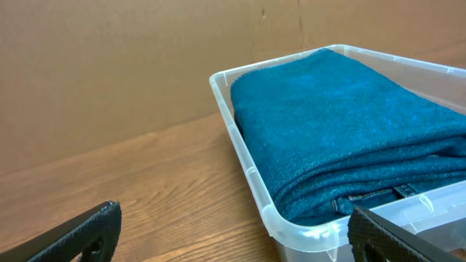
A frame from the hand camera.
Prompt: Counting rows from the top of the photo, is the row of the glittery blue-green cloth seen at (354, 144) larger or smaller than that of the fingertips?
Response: Smaller.

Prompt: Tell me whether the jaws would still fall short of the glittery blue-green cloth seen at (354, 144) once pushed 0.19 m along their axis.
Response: No.

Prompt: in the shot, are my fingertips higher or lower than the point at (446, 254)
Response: Higher.

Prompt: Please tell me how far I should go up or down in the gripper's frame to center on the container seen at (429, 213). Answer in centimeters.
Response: down 3

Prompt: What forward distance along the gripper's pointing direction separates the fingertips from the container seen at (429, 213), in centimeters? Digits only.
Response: 3

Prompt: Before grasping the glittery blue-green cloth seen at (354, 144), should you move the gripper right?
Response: Yes.

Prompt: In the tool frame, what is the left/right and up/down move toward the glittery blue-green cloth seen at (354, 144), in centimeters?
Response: right 11, then down 3

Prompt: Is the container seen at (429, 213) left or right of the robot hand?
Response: right

